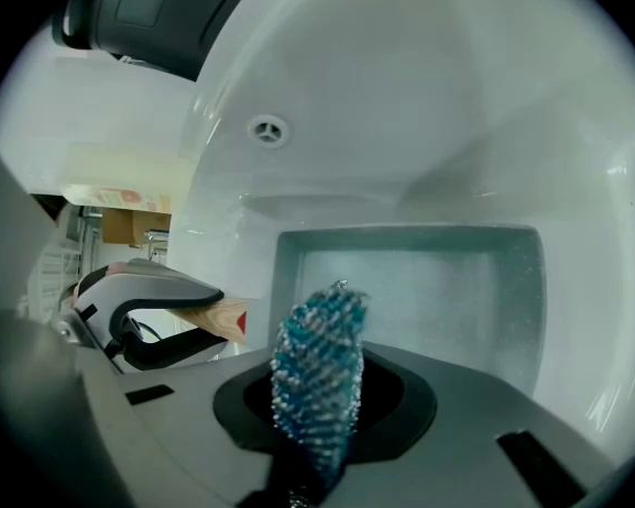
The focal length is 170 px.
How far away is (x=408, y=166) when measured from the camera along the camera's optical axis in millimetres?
99

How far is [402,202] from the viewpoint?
0.129m

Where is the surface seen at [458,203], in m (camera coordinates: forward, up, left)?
(0.101, 0.040, -0.108)

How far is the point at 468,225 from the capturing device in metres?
0.085

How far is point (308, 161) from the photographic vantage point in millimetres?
114

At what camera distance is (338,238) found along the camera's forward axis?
12.8cm

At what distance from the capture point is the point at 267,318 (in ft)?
0.397

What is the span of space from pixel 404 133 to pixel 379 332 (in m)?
0.137

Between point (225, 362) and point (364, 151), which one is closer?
point (225, 362)

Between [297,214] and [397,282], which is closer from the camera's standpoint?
[397,282]

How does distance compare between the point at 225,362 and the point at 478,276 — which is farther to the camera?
the point at 478,276

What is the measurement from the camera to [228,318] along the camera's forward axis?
125mm

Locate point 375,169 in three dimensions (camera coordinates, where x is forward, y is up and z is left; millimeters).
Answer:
(111, 62, -42)

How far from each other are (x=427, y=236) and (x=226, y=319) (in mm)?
170

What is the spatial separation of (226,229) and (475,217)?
0.258m

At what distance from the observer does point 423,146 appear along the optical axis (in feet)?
0.263

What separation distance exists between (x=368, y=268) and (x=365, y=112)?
0.106 m
